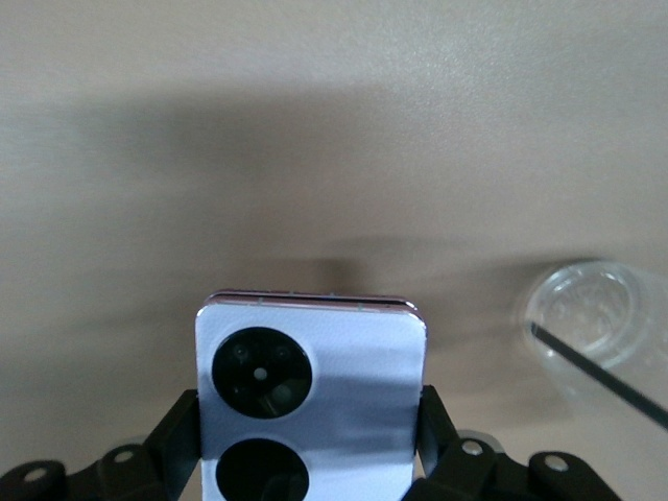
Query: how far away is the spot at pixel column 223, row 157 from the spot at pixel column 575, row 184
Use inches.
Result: about 6.0 inches
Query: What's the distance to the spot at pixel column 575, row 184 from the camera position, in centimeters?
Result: about 17.6 centimeters
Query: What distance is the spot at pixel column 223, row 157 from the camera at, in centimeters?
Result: about 16.9 centimeters
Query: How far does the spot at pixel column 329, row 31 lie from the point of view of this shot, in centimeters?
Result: about 15.4 centimeters
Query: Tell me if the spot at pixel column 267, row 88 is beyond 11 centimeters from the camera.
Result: yes
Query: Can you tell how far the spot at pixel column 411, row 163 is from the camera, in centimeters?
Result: about 17.2 centimeters
